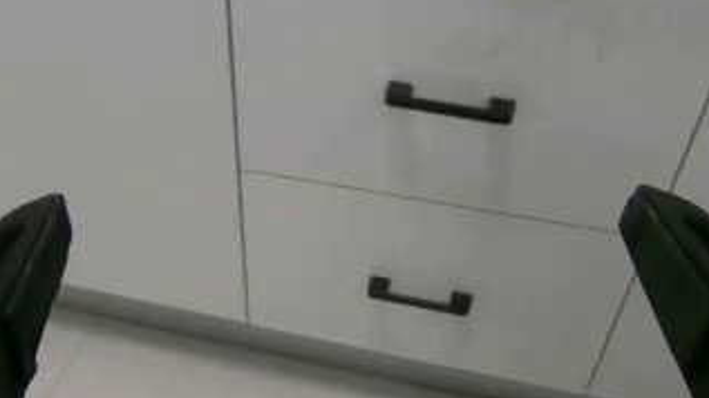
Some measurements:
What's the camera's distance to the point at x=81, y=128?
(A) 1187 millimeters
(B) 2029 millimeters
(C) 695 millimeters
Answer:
(C)
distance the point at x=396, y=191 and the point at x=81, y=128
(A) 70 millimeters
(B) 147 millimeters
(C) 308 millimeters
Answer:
(C)
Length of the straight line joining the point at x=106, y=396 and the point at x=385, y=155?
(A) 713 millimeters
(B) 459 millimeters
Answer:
(B)
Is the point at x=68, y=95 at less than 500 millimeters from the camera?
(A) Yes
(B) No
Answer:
(B)
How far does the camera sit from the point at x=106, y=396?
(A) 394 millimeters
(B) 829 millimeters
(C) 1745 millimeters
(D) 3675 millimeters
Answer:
(B)
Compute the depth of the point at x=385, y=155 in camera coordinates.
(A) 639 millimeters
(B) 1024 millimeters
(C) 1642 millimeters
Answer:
(A)
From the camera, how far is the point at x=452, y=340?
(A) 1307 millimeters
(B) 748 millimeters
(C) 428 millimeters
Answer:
(B)
